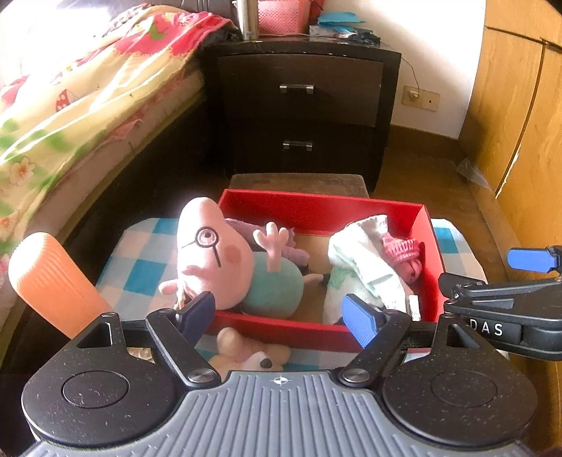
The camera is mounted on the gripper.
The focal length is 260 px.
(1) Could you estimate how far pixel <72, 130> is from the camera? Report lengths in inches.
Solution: 11.8 inches
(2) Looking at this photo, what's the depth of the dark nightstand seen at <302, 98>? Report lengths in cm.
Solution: 64.3 centimetres
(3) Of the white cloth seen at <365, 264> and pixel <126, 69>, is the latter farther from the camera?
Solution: Yes
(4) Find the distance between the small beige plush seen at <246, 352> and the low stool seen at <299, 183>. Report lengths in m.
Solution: 0.347 metres
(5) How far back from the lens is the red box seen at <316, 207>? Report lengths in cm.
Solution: 35.1 centimetres
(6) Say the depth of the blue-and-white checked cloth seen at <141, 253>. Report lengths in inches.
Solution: 14.4 inches
